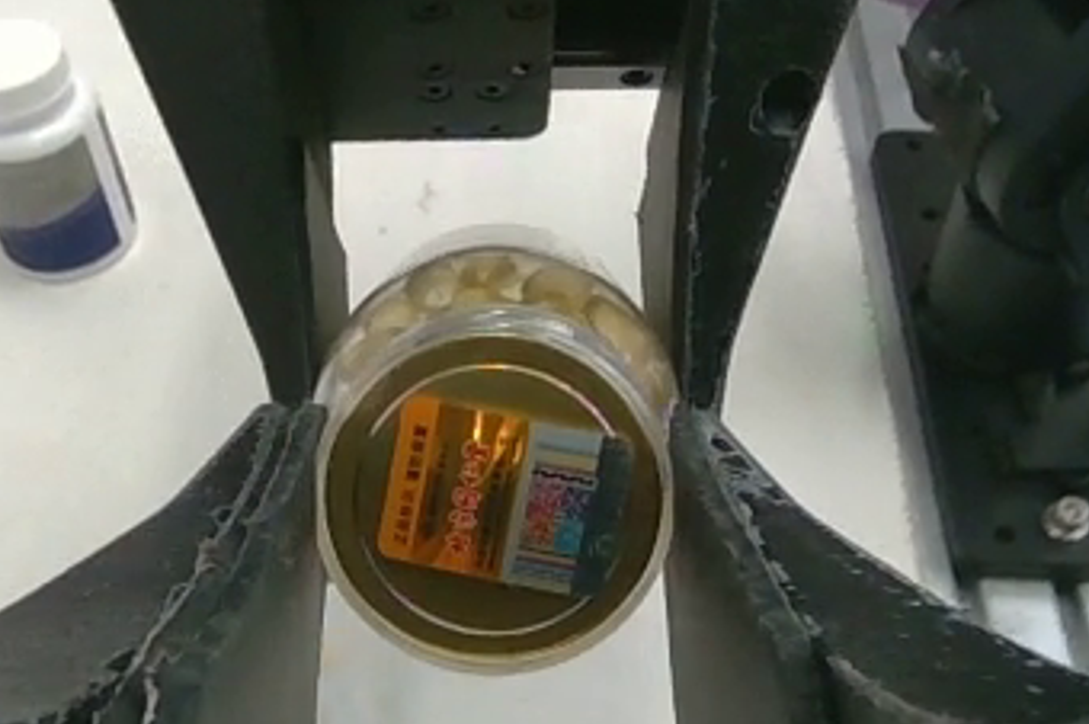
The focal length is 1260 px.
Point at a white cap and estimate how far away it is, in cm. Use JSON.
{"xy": [8, 68], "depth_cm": 41.2}
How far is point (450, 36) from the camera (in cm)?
19.7
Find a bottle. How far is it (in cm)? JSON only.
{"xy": [498, 386], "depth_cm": 13.5}
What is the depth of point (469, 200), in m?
0.490
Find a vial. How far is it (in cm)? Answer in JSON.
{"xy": [36, 148], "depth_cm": 42.0}
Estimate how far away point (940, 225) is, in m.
0.468
